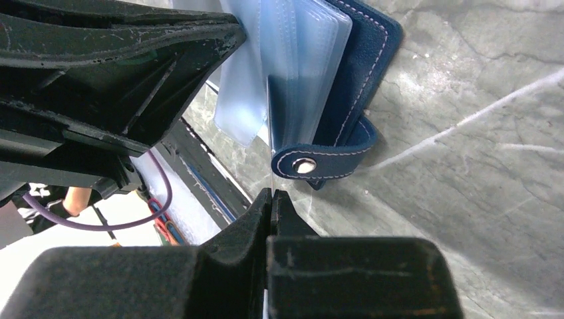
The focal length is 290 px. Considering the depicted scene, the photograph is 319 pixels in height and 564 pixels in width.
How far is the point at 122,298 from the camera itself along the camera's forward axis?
0.030m

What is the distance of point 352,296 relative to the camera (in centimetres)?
2.9

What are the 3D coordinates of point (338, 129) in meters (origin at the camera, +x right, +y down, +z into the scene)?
(0.025, -0.014, 0.139)

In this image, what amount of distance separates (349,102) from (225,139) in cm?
14.7

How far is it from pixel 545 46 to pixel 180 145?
33.4 cm

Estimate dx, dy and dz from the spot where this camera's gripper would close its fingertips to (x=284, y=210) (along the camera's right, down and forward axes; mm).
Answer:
(5, 1, -42)

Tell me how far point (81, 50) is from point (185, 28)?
0.044 meters

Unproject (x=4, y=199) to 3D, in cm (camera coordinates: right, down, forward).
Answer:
(-13.3, 1.9, 13.4)

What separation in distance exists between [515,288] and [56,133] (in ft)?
0.605

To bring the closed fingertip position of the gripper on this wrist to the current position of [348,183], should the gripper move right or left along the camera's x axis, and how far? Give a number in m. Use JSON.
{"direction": "right", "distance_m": 0.039}

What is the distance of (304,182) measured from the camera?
0.618 ft

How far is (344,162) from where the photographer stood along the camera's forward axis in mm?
127

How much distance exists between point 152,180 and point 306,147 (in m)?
0.542

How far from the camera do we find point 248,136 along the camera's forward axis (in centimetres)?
19.4

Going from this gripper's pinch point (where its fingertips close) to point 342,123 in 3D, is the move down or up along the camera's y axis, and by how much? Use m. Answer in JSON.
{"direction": "up", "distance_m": 0.035}

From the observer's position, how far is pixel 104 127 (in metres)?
0.124

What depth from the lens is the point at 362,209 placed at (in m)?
0.158

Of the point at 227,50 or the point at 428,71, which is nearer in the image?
the point at 428,71

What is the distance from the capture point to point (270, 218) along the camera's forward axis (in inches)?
4.16

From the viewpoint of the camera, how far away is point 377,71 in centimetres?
11.1

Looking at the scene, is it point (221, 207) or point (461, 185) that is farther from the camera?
point (221, 207)

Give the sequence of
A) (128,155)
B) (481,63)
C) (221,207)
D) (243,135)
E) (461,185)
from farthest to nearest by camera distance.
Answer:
(221,207), (243,135), (128,155), (461,185), (481,63)

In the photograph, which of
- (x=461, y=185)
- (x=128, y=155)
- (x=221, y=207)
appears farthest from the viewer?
(x=221, y=207)

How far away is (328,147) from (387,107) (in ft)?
0.096

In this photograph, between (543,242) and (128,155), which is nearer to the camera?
(543,242)

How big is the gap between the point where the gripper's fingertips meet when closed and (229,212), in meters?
0.183

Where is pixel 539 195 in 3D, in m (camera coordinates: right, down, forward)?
(0.081, 0.012, 0.092)
